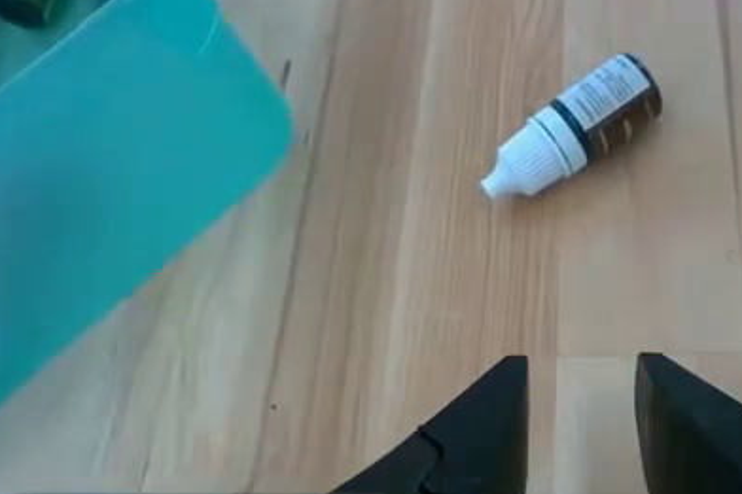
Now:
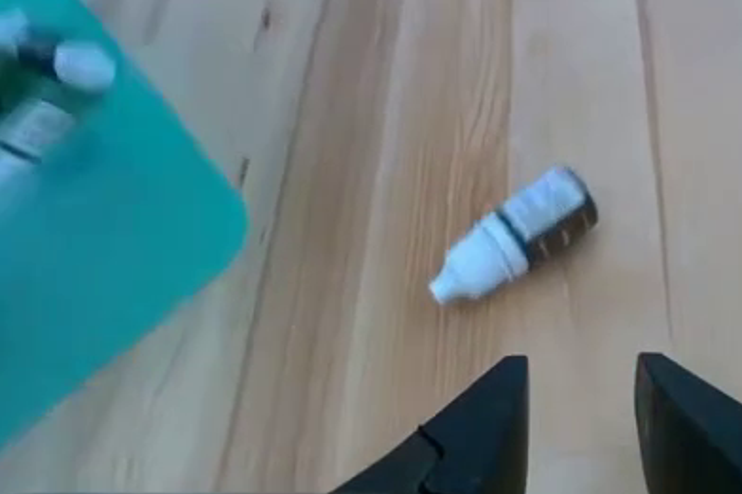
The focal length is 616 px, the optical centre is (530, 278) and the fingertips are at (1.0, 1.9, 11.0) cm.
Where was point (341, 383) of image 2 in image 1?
[391, 282]
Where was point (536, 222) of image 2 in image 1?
[596, 113]
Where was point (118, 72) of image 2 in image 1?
out of view
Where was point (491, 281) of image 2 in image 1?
[546, 176]
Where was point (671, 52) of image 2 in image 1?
out of view
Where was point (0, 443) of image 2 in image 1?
[45, 356]
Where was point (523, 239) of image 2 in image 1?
[581, 132]
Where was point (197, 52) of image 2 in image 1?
out of view
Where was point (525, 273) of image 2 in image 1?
[583, 168]
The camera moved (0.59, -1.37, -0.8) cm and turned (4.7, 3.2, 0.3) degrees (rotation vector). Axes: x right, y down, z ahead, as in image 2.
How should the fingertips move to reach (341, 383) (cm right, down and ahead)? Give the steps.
Same point in image 1: (391, 282)
Lens distortion: small
Without the rotation = (391, 282) rotated by (-4.7, -3.2, -0.3) degrees = (354, 334)
Disparity in y = 334 - 383 = -49 px
Pixels from centre = 334 - 278 = 56 px
Depth = (focal length * move down - pixels from centre * move ahead) / disparity = (616 * (-1.37) - 56 * (-0.8)) / (-49) = (-843.92 - (-44.8)) / (-49) = -799.12 / (-49) = 16.3 cm
Right of the camera = (x - centre x) * depth / focal length = (341 - 530) * 16.3 / 616 = -5.0 cm
Down from the camera = (y - centre y) * depth / focal length = (383 - 278) * 16.3 / 616 = 2.8 cm
From the fingertips = (right, down, depth) - fingertips = (-5.0, 2.8, 16.3) - (1.0, 1.9, 11.0) = (-6.0, 0.9, 5.3) cm
Between the fingers? no
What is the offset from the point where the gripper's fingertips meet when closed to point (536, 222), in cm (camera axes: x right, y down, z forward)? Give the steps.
Same point in image 1: (596, 113)
Lens distortion: small
Without the rotation = (596, 113) rotated by (-4.7, -3.2, -0.3) degrees = (560, 166)
Disparity in y = 166 - 222 = -56 px
Pixels from centre = 166 - 278 = -112 px
Depth = (focal length * move down - pixels from centre * move ahead) / disparity = (616 * (-1.37) - (-112) * (-0.8)) / (-56) = (-843.92 - 89.6) / (-56) = -933.52 / (-56) = 16.7 cm
Right of the camera = (x - centre x) * depth / focal length = (536 - 530) * 16.7 / 616 = 0.2 cm
Down from the camera = (y - centre y) * depth / focal length = (222 - 278) * 16.7 / 616 = -1.5 cm
From the fingertips = (right, down, depth) - fingertips = (0.2, -1.5, 16.7) - (1.0, 1.9, 11.0) = (-0.8, -3.4, 5.7) cm
Between the fingers? no
